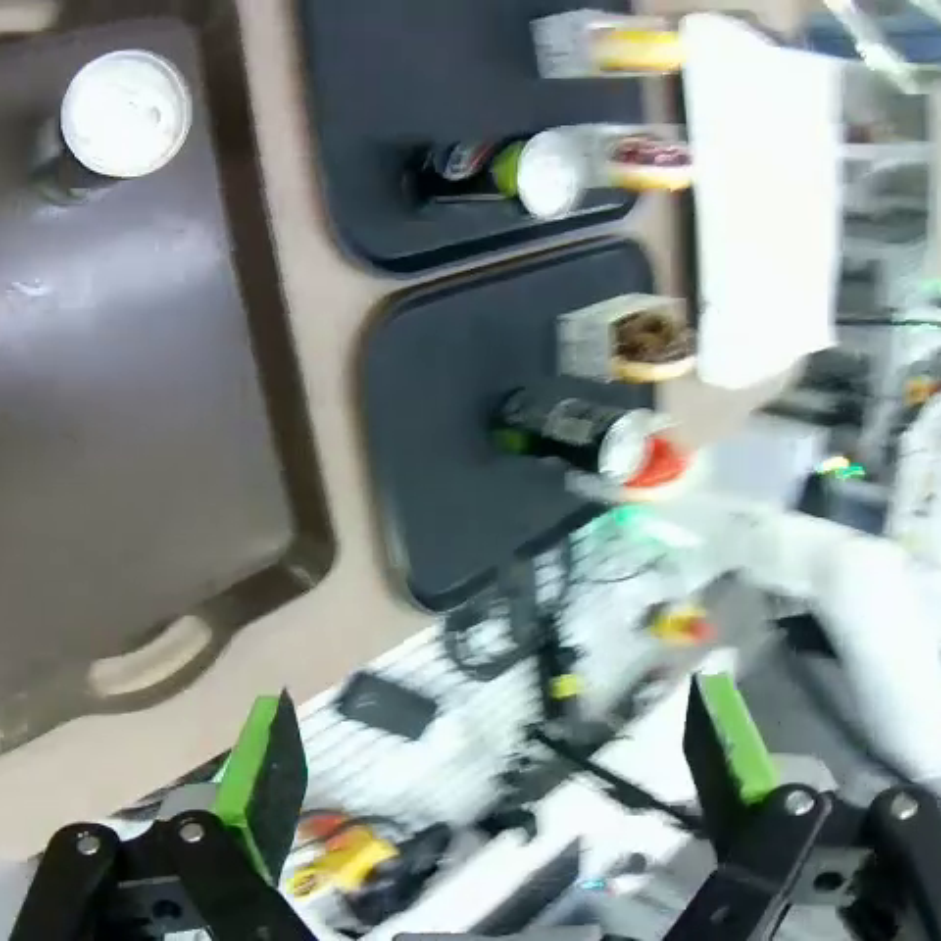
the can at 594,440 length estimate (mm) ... 124
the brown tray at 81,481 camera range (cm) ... 35.9
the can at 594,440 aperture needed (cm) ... 4.8
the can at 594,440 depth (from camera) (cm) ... 49.1
